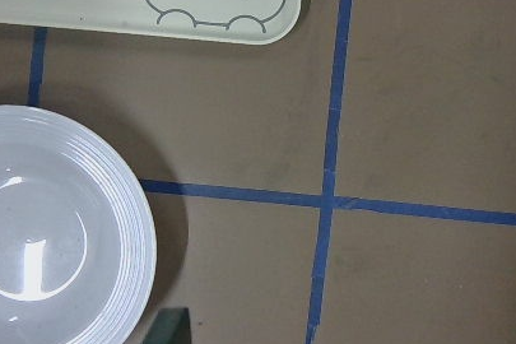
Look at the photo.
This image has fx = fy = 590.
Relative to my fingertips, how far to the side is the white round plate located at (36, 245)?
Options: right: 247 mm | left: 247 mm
left: 247 mm
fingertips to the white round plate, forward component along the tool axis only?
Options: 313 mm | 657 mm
313 mm
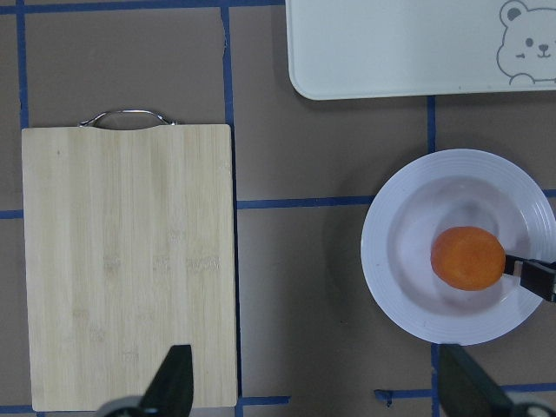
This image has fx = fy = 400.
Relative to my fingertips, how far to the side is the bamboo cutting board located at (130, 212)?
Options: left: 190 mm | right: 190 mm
left: 190 mm
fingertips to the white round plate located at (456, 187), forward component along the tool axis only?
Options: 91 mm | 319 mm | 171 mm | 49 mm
319 mm
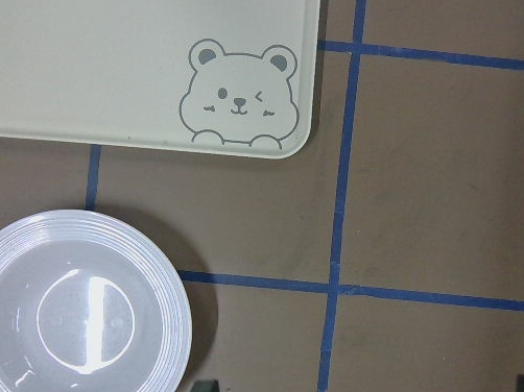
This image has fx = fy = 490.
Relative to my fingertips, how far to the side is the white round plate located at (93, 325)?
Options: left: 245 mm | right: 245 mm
left: 245 mm
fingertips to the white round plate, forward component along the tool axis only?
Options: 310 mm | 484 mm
310 mm
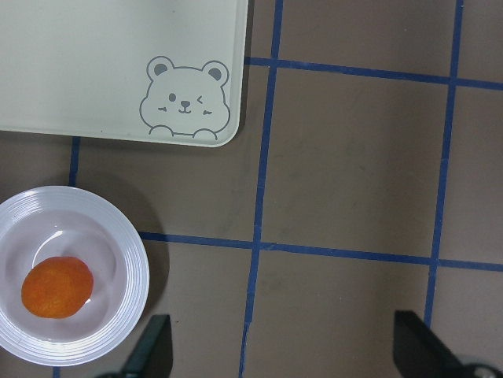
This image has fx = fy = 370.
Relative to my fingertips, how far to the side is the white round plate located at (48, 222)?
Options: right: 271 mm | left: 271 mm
left: 271 mm
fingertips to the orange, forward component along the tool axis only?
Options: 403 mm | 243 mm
243 mm
